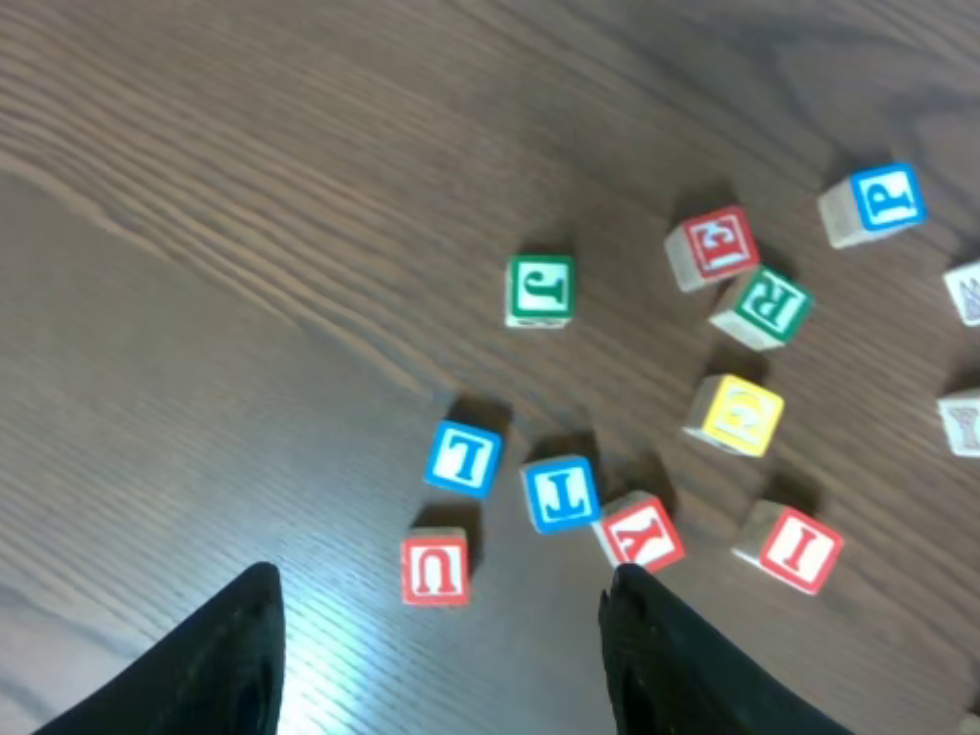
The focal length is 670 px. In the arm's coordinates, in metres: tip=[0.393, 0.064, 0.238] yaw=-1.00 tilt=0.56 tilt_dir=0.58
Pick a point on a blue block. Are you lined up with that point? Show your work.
Blue block: pixel (466, 448)
Spot straight below the gripper: (436, 489)
Error right in the image ≈ 0.013 m
Error up in the image ≈ 0.019 m
Image right, in the arm's axes = (cos(yaw), sin(yaw)) = (cos(-1.00), sin(-1.00)) = (0.540, -0.841)
Image up, in the arm's axes = (-sin(yaw), cos(yaw)) = (0.841, 0.540)
Move = error right × image right + error up × image up = 0.013 × (0.540, -0.841) + 0.019 × (0.841, 0.540) = (0.023, -0.001) m
Goal = tip + move = (0.393, 0.064) + (0.023, -0.001) = (0.416, 0.063) m
Length of the move = √(0.023² + (-0.001)²) = 0.023 m
Lined up (within 0.02 m)? 0.023 ≥ 0.02, so no
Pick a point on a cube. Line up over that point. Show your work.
Cube: pixel (870, 207)
Spot straight below the gripper: (436, 489)
Error right in the image ≈ 0.207 m
Error up in the image ≈ 0.135 m
Image right, in the arm's axes = (cos(yaw), sin(yaw)) = (cos(-1.00), sin(-1.00)) = (0.540, -0.841)
Image up, in the arm's axes = (-sin(yaw), cos(yaw)) = (0.841, 0.540)
Move = error right × image right + error up × image up = 0.207 × (0.540, -0.841) + 0.135 × (0.841, 0.540) = (0.225, -0.101) m
Goal = tip + move = (0.393, 0.064) + (0.225, -0.101) = (0.618, -0.037) m
Length of the move = √(0.225² + (-0.101)²) = 0.247 m
Lined up before the move (within 0.02 m)? 0.247 ≥ 0.02, so no
